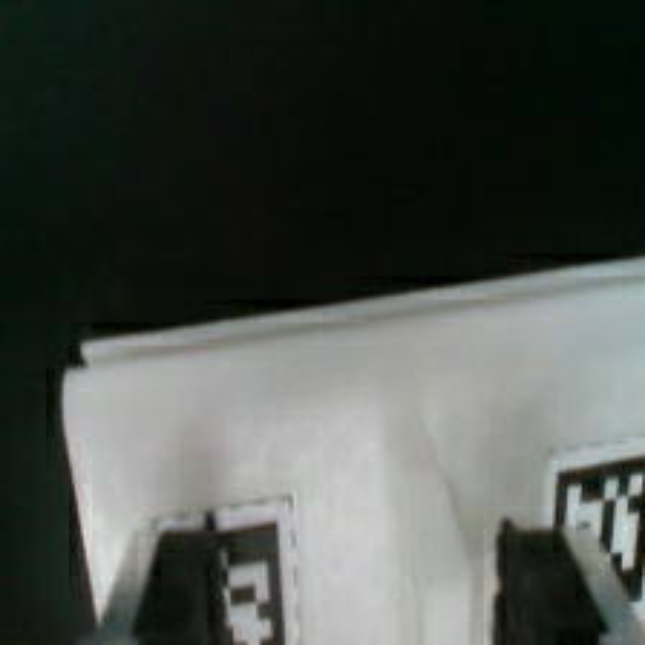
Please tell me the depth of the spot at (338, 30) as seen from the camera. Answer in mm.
81 millimeters

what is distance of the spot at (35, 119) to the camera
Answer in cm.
8.1 centimeters

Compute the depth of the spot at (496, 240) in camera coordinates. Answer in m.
0.091 meters

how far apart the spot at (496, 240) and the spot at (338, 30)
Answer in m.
0.039 meters

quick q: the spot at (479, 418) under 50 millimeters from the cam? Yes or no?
no

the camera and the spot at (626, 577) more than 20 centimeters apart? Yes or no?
no

